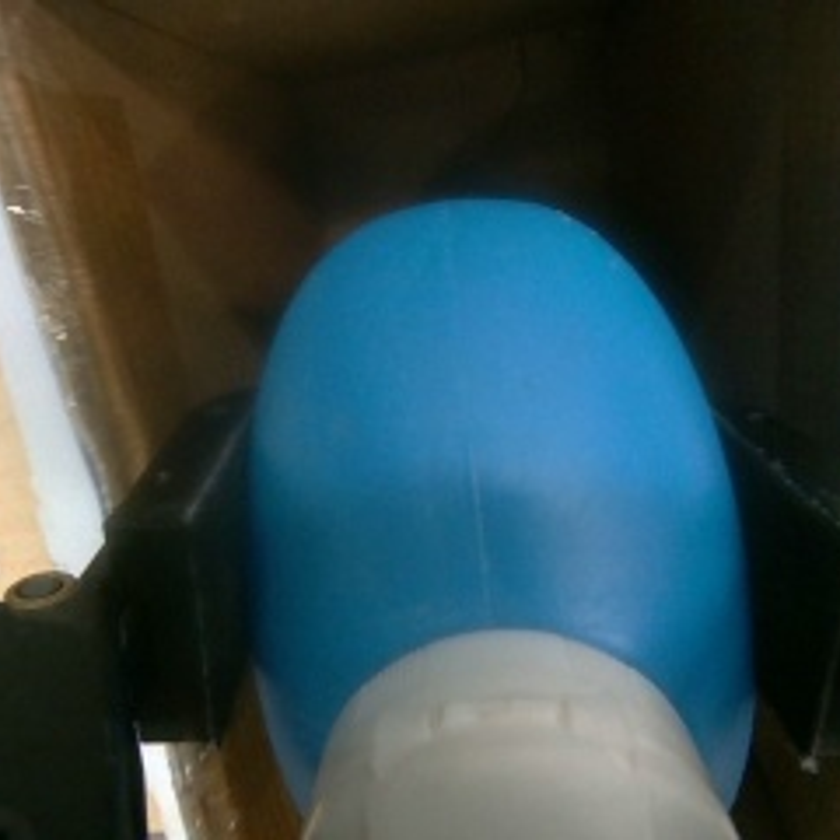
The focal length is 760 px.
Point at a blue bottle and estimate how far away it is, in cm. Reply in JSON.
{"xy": [491, 491], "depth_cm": 7.6}
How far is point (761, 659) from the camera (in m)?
0.087
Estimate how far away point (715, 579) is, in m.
0.080
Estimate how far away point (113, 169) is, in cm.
10.3
